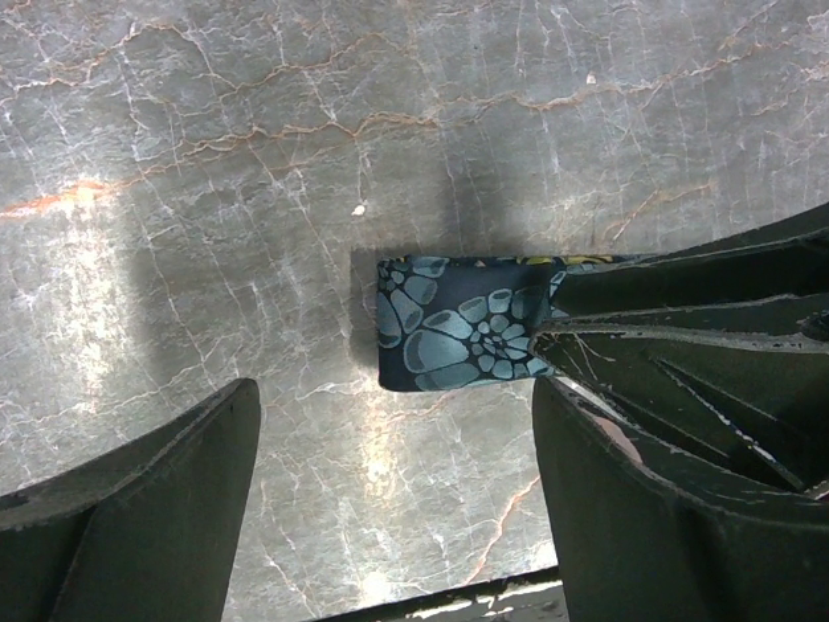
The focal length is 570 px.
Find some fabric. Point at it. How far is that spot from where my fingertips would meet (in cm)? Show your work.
Where the fingertips would meet: pixel (393, 391), depth ≈ 14.9 cm
Fabric: pixel (464, 307), depth ≈ 18.1 cm
Ahead = object depth − fingertip depth = 18.1 − 14.9 = 3.2 cm
Right of the fingertips ≈ 2.2 cm
Down from the fingertips ≈ -2.2 cm
Total distance = √(ahead² + right² + down²) = √(3.2² + 2.2² + (-2.2)²) = 4.5 cm
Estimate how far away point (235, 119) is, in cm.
18.3
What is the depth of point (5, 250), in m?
0.169
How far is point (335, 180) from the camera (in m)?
0.197
